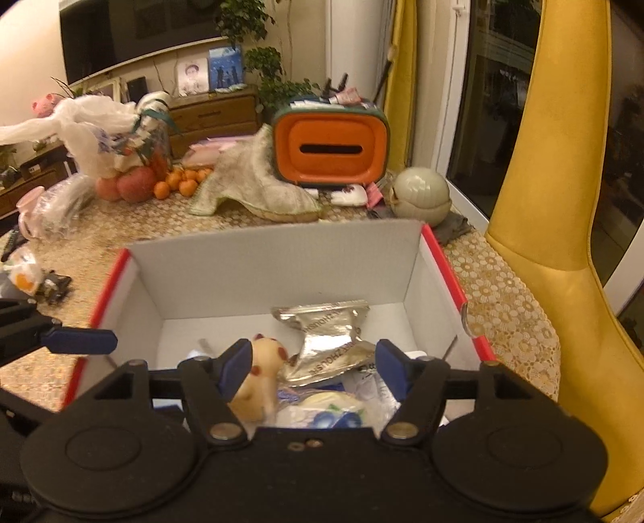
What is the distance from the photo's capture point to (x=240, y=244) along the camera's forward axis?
0.254 meters

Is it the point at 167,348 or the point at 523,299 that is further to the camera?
the point at 523,299

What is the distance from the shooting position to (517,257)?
38.3cm

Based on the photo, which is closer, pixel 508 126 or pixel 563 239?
pixel 563 239

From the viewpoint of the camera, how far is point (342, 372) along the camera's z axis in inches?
9.01

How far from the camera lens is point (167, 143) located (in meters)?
0.512

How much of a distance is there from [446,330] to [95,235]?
0.579 m

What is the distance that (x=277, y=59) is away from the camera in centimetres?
138.1

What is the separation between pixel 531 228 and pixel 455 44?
1215 millimetres

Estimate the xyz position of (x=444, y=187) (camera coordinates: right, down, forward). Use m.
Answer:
(0.180, -0.123, 0.382)

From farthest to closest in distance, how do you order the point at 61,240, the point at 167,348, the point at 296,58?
the point at 296,58, the point at 61,240, the point at 167,348

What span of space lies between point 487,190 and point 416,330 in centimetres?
170.0

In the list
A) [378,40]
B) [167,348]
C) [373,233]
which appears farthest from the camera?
[378,40]

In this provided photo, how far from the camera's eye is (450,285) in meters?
0.207

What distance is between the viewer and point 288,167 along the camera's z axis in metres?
0.479

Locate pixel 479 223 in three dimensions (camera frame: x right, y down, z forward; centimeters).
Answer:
(73.0, -23.2, 118.9)

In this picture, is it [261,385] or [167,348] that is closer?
[261,385]

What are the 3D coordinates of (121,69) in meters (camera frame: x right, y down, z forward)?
(-1.258, -1.327, 1.277)

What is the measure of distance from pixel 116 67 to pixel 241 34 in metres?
0.841

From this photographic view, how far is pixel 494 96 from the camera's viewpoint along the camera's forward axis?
125.1 centimetres

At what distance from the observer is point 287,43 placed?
133.5cm

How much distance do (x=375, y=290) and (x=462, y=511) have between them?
278 mm

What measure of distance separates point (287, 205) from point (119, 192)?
36.1 cm
